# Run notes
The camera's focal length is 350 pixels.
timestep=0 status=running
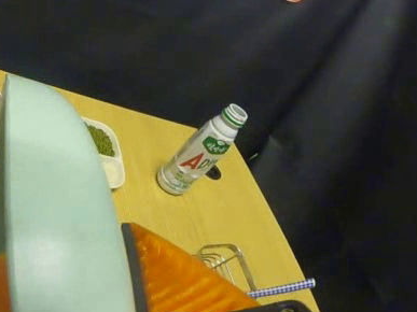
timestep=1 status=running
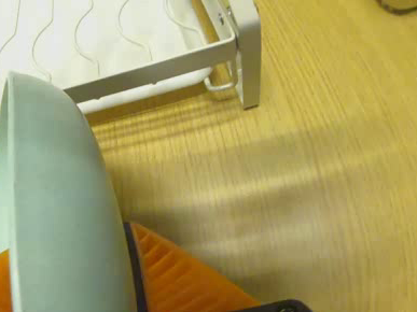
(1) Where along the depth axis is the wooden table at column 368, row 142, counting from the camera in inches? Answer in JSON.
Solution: {"answer_in": 8.6}
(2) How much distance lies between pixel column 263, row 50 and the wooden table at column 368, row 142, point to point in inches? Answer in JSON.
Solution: {"answer_in": 4.5}
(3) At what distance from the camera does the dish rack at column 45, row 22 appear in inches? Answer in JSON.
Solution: {"answer_in": 11.5}
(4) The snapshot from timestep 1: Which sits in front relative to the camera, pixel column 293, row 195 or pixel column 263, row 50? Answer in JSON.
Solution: {"answer": "pixel column 293, row 195"}
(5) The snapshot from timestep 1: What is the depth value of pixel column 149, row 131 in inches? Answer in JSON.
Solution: {"answer_in": 9.7}
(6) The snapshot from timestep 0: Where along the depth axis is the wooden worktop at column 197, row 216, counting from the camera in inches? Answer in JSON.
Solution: {"answer_in": 24.5}
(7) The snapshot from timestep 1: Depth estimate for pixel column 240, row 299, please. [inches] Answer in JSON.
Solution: {"answer_in": 3.8}
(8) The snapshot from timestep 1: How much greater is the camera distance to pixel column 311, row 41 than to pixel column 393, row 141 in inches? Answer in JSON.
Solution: {"answer_in": 1.7}
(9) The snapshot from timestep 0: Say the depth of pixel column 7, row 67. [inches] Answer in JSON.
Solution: {"answer_in": 25.5}
